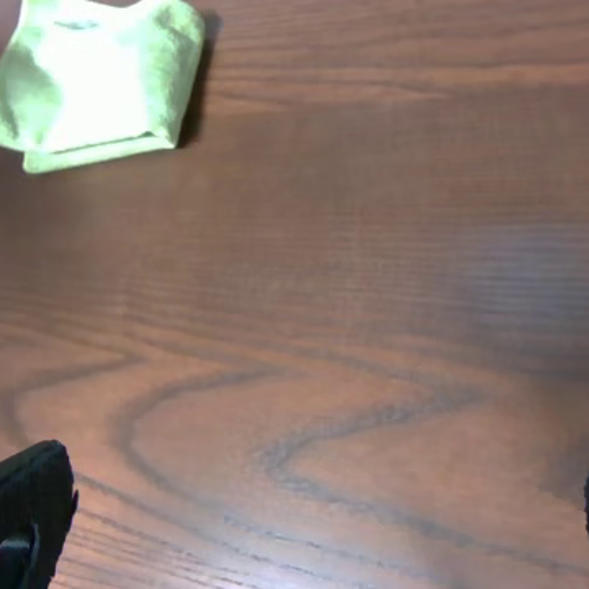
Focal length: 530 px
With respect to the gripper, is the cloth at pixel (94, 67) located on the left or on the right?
left

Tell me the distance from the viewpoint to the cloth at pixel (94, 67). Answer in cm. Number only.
37.3

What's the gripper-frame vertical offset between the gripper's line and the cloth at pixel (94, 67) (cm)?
up 6.1

